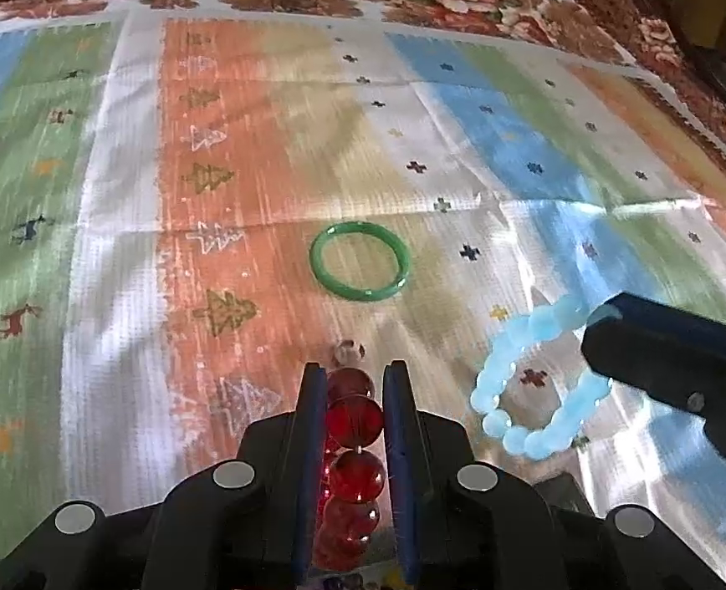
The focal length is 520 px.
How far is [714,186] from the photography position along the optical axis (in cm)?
62.8

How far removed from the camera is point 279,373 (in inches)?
11.83

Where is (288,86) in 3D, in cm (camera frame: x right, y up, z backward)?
(-8.0, 22.2, -51.3)

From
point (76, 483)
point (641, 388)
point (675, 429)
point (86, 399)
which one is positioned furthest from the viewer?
point (675, 429)

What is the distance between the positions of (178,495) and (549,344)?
329 millimetres

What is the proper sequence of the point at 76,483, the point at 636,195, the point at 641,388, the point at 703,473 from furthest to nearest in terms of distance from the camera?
the point at 636,195
the point at 703,473
the point at 76,483
the point at 641,388

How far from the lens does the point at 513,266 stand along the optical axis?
0.400 metres

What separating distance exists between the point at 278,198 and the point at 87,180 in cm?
15.9

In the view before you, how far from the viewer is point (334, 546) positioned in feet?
0.403

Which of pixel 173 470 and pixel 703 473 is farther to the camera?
pixel 703 473

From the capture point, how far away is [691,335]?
121mm

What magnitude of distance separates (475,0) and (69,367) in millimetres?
917

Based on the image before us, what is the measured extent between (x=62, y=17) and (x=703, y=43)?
129.7cm

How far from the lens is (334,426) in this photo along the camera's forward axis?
0.393 ft

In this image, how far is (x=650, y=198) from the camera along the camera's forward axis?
0.536m

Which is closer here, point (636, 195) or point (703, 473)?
point (703, 473)

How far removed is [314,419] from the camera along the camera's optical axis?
9.8cm

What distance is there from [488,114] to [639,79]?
1.829ft

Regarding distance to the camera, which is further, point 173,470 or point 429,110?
point 429,110

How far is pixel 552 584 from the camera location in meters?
0.056

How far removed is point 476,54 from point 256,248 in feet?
1.770

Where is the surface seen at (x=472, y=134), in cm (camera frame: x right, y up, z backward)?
(11.8, 17.1, -52.6)

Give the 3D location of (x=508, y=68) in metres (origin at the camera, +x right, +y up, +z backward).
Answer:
(0.222, 0.340, -0.703)
